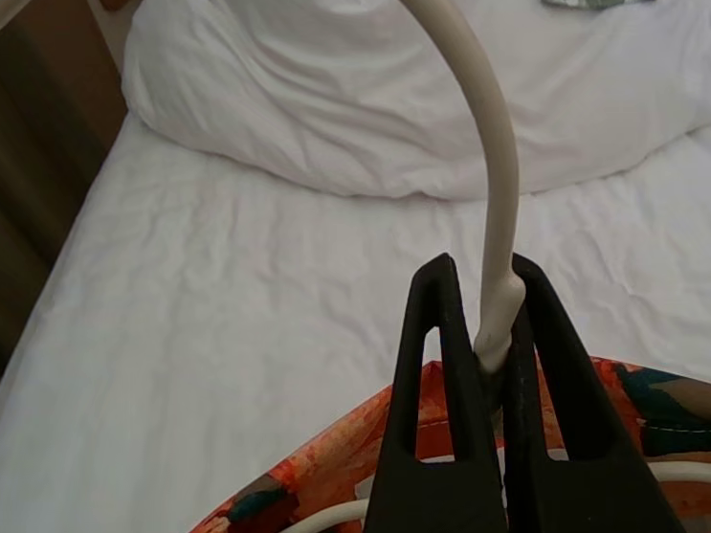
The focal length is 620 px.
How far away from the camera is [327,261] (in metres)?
0.844

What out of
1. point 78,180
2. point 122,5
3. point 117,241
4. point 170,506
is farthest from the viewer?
point 78,180

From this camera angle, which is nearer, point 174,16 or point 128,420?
point 128,420

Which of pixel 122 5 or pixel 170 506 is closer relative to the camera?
pixel 170 506

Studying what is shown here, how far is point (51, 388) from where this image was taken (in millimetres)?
754

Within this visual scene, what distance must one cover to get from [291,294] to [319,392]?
0.559ft

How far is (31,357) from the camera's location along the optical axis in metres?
0.803

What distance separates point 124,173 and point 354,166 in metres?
0.433

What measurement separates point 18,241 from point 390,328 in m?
1.139

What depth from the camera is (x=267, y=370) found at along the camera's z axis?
0.716 metres

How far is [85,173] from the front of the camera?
6.354ft

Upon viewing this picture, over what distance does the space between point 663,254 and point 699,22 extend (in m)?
0.373

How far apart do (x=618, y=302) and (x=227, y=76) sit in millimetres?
669

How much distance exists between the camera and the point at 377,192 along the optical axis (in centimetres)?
89.9

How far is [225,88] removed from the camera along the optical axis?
0.999 metres

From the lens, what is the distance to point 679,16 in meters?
0.833

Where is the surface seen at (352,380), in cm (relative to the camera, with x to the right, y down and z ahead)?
(-0.1, 12.6, 68.4)

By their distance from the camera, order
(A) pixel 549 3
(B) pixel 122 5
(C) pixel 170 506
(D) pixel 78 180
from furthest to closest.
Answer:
(D) pixel 78 180 → (B) pixel 122 5 → (A) pixel 549 3 → (C) pixel 170 506

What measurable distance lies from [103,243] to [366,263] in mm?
405

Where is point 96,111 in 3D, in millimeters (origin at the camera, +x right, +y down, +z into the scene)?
(-716, -431, 1858)

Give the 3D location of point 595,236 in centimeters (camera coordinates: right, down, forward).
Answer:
(30.9, -3.8, 77.3)

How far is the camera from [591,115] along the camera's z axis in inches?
32.20

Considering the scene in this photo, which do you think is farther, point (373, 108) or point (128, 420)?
point (373, 108)
